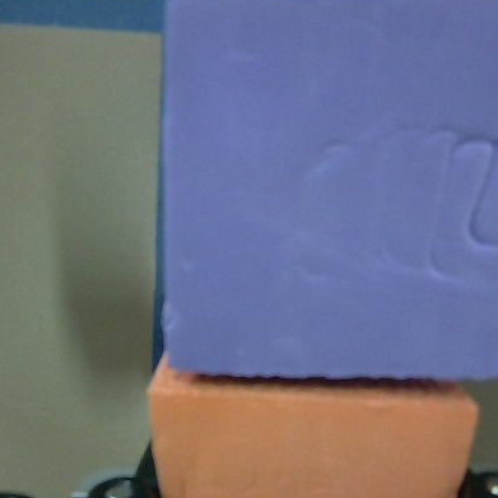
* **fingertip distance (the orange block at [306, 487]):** 2.1in
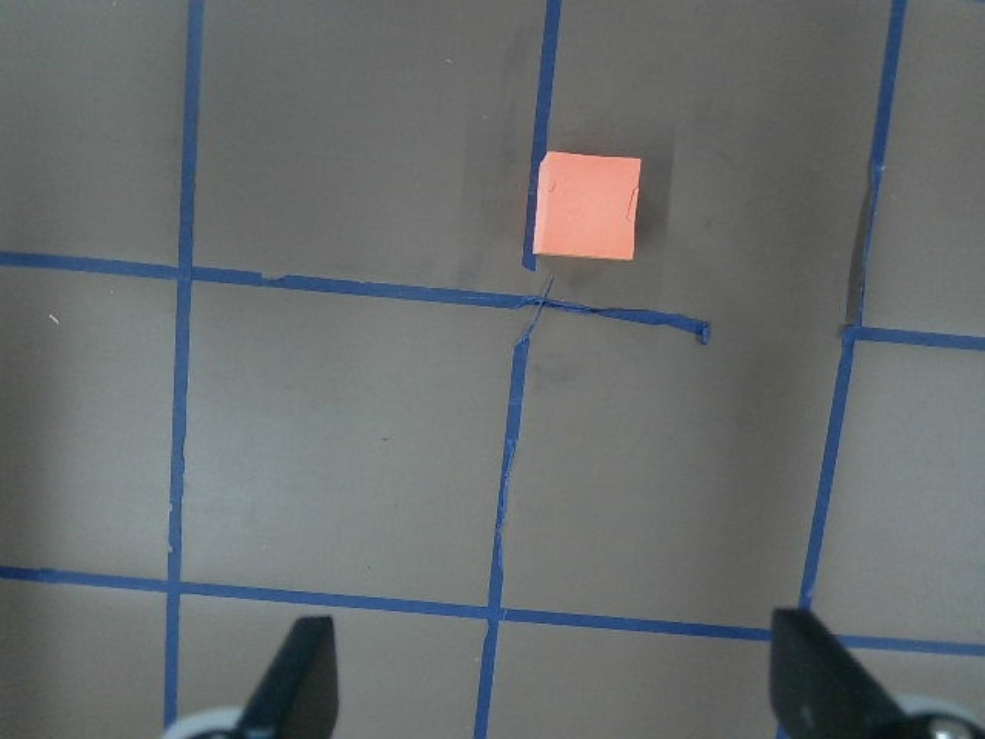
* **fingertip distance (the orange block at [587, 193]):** 13.0in
